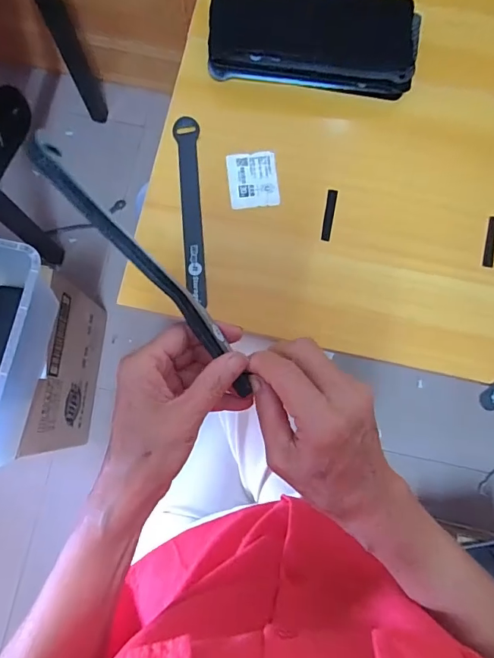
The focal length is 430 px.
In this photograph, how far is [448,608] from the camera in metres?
0.268

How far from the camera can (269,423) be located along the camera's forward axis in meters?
0.264

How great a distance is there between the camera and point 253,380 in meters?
0.274

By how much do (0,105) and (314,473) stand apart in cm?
108.9

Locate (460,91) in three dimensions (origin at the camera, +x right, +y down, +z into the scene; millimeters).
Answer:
(238, -265, 502)

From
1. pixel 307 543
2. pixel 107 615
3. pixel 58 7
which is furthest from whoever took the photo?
pixel 58 7

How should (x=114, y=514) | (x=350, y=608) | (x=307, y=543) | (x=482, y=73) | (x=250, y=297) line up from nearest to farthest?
(x=114, y=514) → (x=350, y=608) → (x=307, y=543) → (x=250, y=297) → (x=482, y=73)

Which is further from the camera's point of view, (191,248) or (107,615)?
(191,248)

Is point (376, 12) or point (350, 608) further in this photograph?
point (376, 12)

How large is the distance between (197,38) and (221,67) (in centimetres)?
5.2

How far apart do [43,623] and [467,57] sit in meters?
0.659

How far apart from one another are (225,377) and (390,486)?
123 mm

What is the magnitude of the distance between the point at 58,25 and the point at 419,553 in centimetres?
95.4

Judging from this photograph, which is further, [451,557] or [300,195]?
[300,195]

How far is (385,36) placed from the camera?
17.31 inches

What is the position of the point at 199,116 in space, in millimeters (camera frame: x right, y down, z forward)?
(-50, -221, 460)

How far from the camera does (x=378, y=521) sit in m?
0.258

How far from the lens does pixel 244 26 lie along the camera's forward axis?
0.441m

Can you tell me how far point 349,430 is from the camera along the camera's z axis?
0.234m

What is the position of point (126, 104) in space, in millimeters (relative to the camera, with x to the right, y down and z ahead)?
(-288, -535, 1047)

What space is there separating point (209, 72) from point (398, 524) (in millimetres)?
455

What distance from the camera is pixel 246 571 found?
332 millimetres

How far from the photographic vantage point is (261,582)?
0.324m
